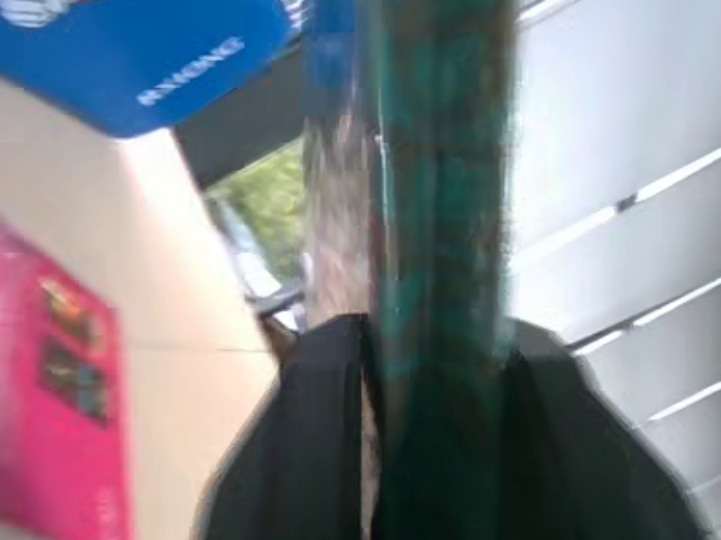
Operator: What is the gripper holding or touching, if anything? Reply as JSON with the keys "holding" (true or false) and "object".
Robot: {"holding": true, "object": "a long, shiny dark green item"}
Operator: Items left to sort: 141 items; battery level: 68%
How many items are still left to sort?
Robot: 141 items
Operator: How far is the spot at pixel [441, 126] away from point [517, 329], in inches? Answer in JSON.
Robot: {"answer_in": 1.2}
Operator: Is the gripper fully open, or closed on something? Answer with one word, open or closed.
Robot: Closed
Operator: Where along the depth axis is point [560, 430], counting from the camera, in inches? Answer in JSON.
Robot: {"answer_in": 2.6}
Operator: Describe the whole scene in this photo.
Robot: A long, shiny dark green item runs down the middle of a blurry, tilted view, with dark gripper fingers at the bottom. On the left are a pale surface, a bright pink-red item and a blue item with white lettering. Pale panels with bright lines between them fill the right side, and a patch of greenery shows near the middle.
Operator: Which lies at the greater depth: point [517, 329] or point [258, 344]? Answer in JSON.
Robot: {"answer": "point [258, 344]"}
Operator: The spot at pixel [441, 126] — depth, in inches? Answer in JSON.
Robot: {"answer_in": 2.5}
